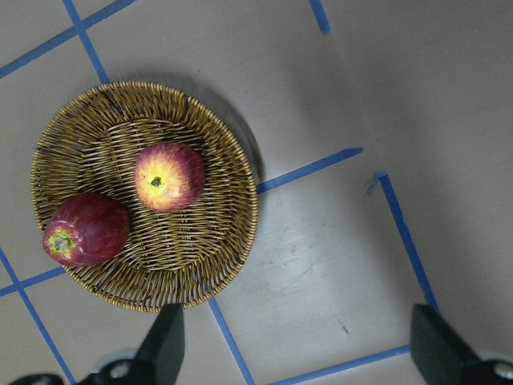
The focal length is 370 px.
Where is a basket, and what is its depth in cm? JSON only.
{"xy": [180, 256], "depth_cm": 43.7}
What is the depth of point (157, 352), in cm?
10.8
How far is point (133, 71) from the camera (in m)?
0.400
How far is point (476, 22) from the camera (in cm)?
34.8
